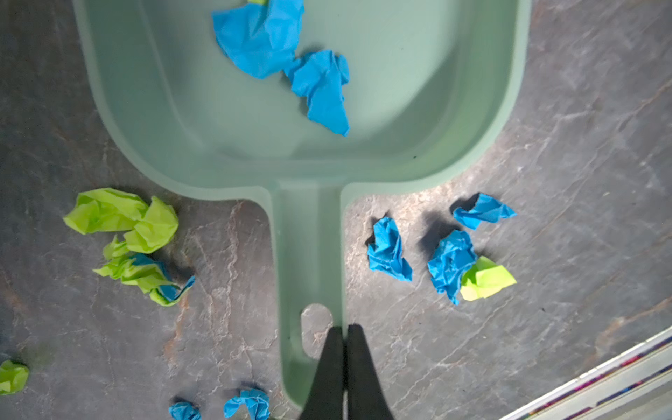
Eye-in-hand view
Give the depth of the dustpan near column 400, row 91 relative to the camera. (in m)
The camera is 0.104 m from the dustpan near column 400, row 91.
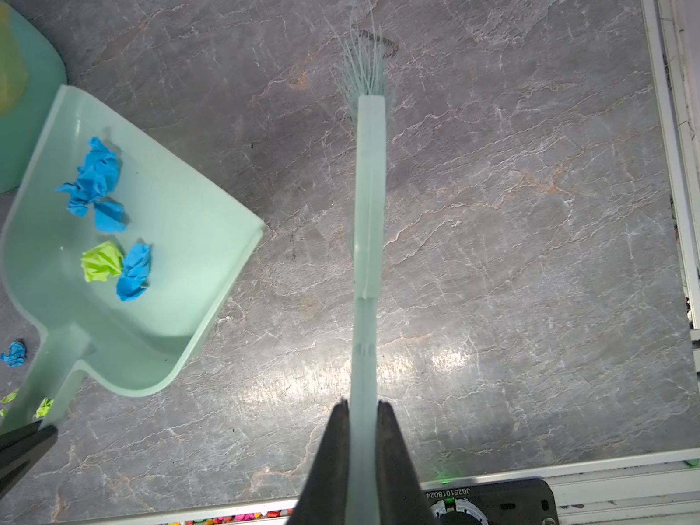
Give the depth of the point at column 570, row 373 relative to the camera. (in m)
The camera is 0.278 m from the point at column 570, row 373.
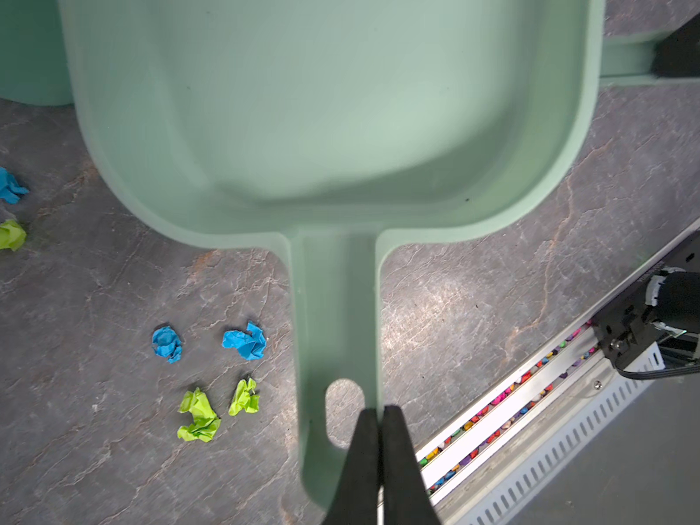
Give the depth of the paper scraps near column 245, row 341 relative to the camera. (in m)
The camera is 0.257 m from the paper scraps near column 245, row 341.
